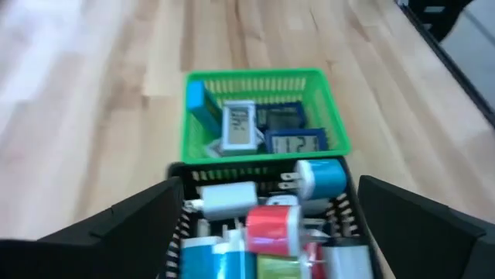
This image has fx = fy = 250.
Determine whether the gripper is lined up with the green basket at column 271, row 86 to a tolerance of 0.91 centimetres. -> nope
Estimate the left/right move needed to align the gripper with the black basket at column 199, row 175. -> left by 5.4 centimetres
How far forward until the jaws are level with the green basket at column 271, row 86? -> 19.7 centimetres
